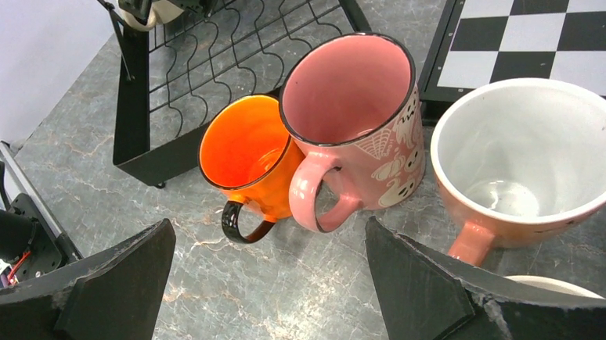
Query: If the image were cropped to keep only x < width / 2, would the part of the checkerboard seen at (503, 39) be cut out?
Result: yes
Query: If the coral-patterned cup seen at (519, 138) stays put and the orange cup seen at (250, 154) is nudged sideways toward it, is the orange cup seen at (250, 154) nudged left or right?
Result: right
Query: Which direction, as seen by the camera, would carry the coral-patterned cup seen at (519, 138) toward the orange cup seen at (250, 154) rather than away from it: left or right?
Result: left
Query: Which vertical edge of the picture, left or right, is furthest from the checkerboard seen at (503, 39)?
Result: left
